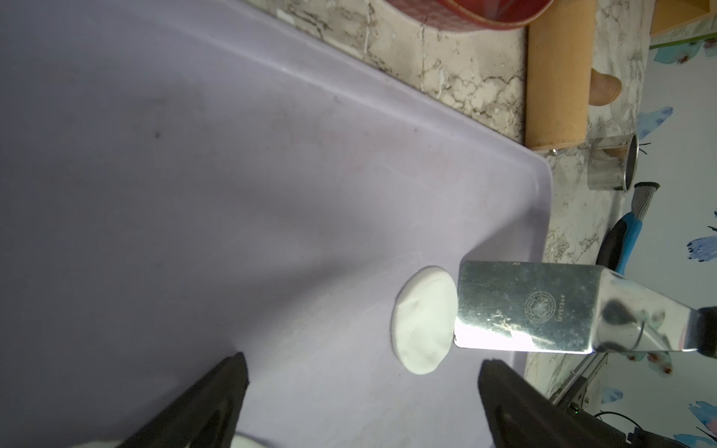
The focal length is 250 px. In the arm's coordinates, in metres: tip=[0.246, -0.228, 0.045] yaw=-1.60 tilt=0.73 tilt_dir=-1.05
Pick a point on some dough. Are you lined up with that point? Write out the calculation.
Dough: at (427, 302)
Going straight down, the gripper lands at: (322, 335)
Offset right in the picture ≈ 0.070 m
Offset up in the picture ≈ -0.001 m
Picture right, in the arm's axes = (cos(yaw), sin(yaw)) = (cos(-1.60), sin(-1.60)) = (-0.029, -1.000)
Picture up, in the arm's axes = (-sin(yaw), cos(yaw)) = (1.000, -0.029)
Move = offset right * picture right + offset up * picture up = 0.070 * (-0.029, -1.000) + (-0.001) * (1.000, -0.029) = (-0.003, -0.070) m
New position = tip + move = (0.246, -0.228) + (-0.003, -0.070) = (0.243, -0.298) m
Length of the move = sqrt((-0.003)^2 + (-0.070)^2) = 0.070 m
Lined up (within 0.02 m)? 0.070 >= 0.02, so no
